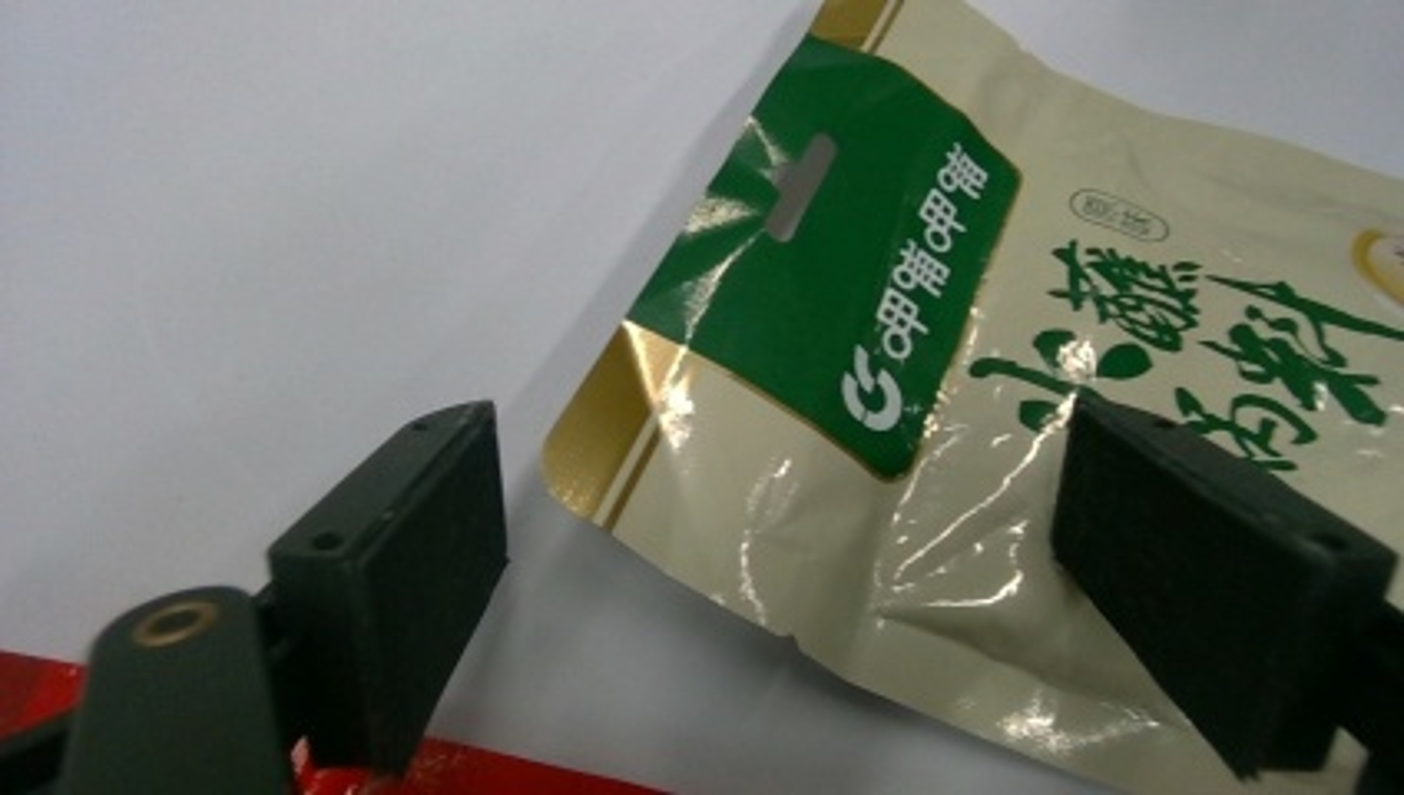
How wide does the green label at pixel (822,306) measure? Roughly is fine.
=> 47 mm
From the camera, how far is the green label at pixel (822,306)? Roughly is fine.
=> 110 mm
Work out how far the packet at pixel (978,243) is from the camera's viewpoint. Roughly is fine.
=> 127 mm
